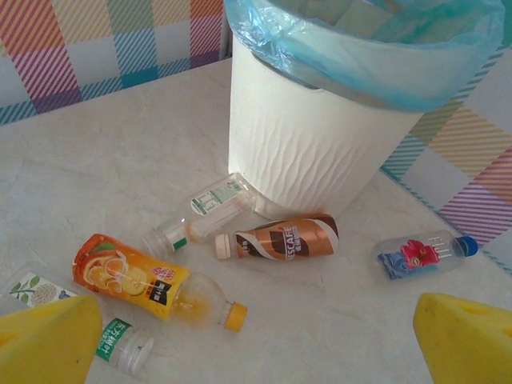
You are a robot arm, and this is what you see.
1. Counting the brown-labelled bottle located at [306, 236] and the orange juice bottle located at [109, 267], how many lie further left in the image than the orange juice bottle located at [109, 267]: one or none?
None.
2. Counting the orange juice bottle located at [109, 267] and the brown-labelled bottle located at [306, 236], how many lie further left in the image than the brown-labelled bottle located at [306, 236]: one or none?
One.
